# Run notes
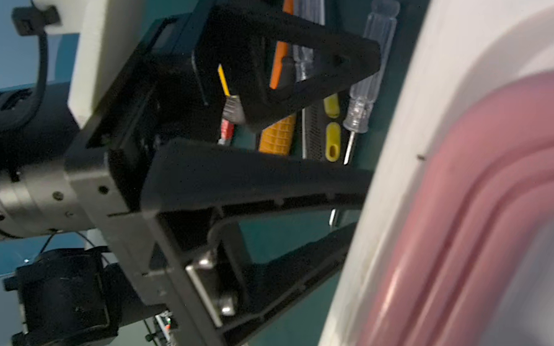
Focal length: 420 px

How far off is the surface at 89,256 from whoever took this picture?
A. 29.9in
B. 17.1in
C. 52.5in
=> B.
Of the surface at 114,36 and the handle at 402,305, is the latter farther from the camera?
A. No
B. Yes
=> A.
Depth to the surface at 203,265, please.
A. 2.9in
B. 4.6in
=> B.
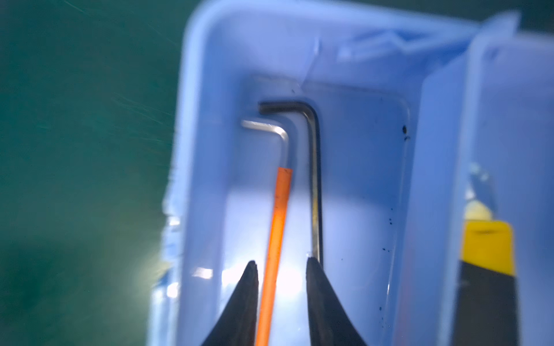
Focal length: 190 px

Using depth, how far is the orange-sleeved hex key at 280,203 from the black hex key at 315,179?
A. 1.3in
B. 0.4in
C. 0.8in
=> A.
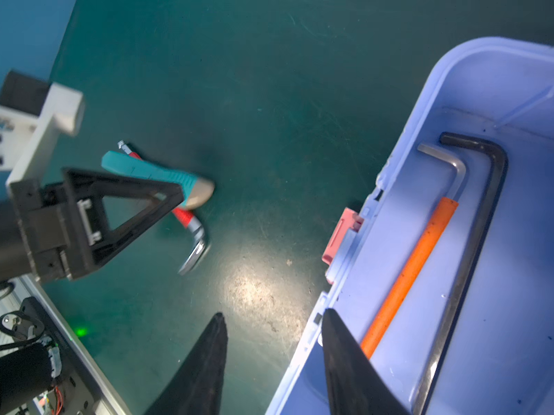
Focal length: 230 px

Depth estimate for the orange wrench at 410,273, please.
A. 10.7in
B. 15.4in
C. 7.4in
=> C.
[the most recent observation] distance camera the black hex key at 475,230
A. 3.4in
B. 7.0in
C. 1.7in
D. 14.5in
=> B.
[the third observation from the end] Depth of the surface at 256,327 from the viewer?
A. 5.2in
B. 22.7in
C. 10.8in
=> A.
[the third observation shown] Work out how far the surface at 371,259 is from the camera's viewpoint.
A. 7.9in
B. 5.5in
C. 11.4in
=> A.
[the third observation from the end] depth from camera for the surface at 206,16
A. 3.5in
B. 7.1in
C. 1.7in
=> B.
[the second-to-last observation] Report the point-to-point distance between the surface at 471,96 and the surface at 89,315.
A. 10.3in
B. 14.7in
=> A.
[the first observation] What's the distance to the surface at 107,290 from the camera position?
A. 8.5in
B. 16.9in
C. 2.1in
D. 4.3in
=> B.
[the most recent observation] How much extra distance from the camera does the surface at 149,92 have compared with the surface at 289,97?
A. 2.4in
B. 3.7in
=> A.
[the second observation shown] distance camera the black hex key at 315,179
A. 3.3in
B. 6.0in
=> B.
